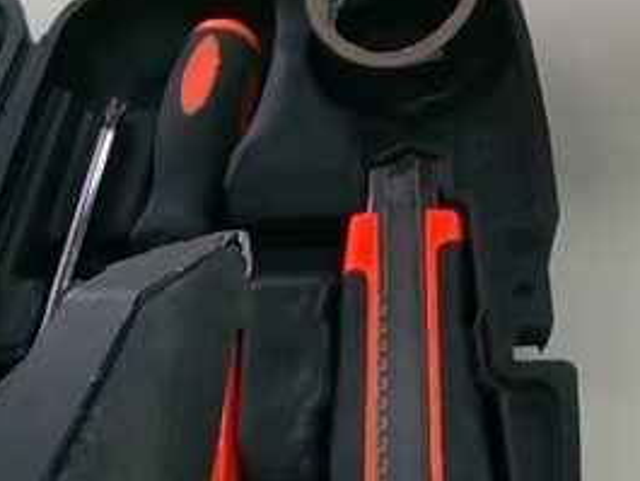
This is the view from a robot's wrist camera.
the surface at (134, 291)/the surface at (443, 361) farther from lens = surface at (443, 361)
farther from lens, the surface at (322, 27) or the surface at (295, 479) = surface at (322, 27)
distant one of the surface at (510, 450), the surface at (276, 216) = surface at (276, 216)
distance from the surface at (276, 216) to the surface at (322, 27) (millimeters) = 54
